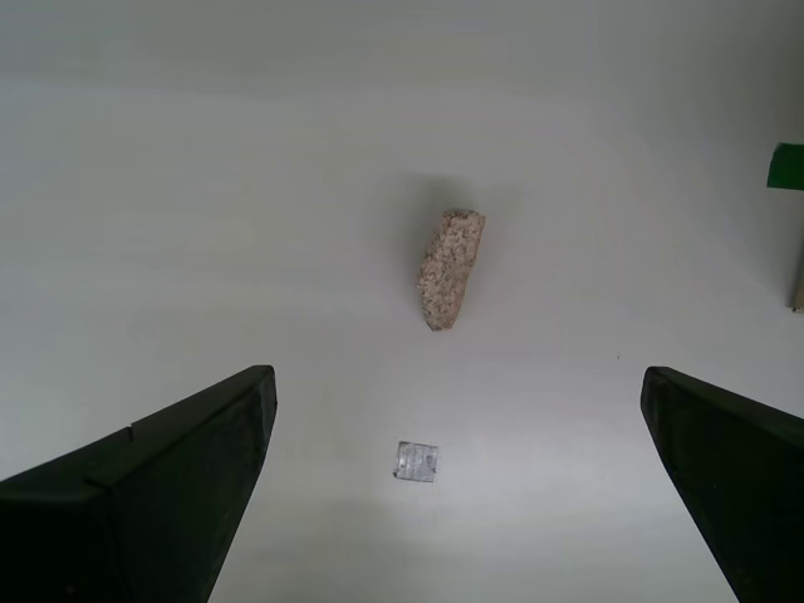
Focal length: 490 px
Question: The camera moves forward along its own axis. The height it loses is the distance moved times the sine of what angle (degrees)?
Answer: 82°.

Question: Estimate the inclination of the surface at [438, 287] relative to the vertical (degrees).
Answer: 51°.

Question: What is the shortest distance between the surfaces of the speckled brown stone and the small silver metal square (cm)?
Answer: 8cm.

